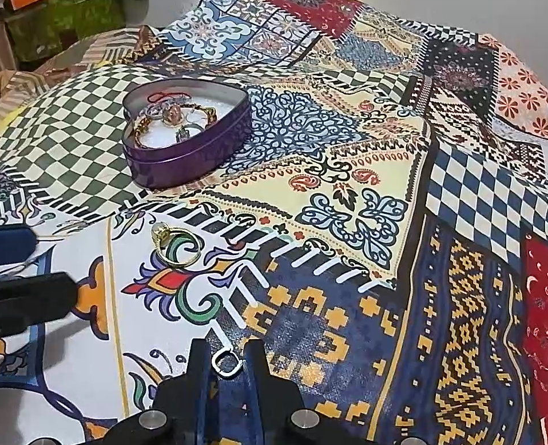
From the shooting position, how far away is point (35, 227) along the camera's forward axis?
0.625 feet

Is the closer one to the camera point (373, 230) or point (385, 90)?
point (373, 230)

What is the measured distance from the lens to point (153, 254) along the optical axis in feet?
0.504

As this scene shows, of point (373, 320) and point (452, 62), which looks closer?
point (373, 320)

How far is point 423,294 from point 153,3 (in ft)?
5.939

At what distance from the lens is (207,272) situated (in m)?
0.148

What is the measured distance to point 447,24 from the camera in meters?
1.081

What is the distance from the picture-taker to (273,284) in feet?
0.471

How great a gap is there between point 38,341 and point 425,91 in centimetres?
43.4

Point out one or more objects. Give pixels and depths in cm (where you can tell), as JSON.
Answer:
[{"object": "gold ring", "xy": [174, 246]}, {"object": "purple heart-shaped tin", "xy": [186, 155], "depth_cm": 22.8}, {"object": "patchwork bedspread", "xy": [489, 287], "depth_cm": 17.5}, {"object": "small silver ring", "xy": [225, 364]}]

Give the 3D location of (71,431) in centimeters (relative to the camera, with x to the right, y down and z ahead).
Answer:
(-6.0, 6.3, 8.0)

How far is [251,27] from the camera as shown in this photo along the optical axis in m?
0.514

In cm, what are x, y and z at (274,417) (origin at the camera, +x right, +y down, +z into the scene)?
(0.1, 4.7, 7.7)

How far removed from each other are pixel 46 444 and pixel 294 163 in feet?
0.599

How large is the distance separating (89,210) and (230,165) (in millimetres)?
104

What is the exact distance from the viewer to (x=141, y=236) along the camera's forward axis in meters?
0.159

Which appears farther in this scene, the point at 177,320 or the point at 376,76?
the point at 376,76

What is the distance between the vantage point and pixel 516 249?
0.203 meters
